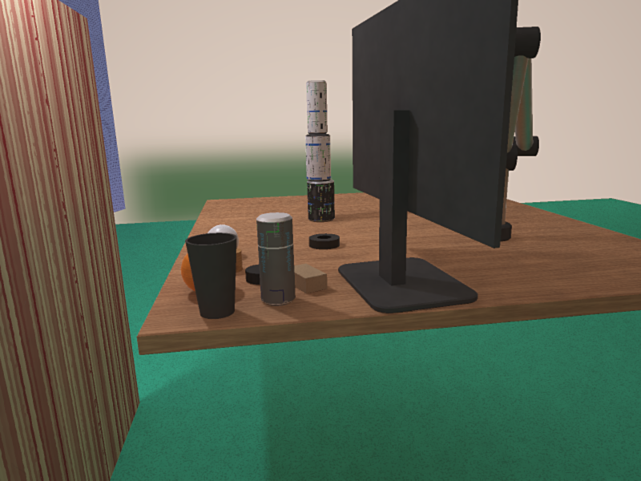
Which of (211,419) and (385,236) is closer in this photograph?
(385,236)

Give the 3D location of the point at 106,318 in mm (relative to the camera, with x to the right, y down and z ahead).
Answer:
(-687, 251, 1507)

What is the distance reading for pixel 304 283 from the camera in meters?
0.748

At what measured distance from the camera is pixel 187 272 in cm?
73.0

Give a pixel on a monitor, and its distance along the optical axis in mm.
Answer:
[430, 137], 634 mm

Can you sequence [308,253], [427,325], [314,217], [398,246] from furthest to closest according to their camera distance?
[314,217]
[308,253]
[398,246]
[427,325]

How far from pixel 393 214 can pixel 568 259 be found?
0.410 metres

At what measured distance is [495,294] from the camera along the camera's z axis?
0.728 meters

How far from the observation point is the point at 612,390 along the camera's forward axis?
1.849m

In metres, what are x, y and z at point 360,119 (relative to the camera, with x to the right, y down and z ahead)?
(0.077, -0.233, 0.906)

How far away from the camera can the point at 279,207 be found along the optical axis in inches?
59.14

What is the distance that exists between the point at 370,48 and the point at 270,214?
360mm

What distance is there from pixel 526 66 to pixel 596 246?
398mm

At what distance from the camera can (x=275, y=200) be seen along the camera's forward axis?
1640 millimetres

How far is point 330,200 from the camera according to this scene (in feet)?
4.128

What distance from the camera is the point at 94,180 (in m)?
1.464

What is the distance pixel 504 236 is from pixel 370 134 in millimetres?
399

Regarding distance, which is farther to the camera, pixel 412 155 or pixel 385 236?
pixel 385 236

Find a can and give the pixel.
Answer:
(320, 201)
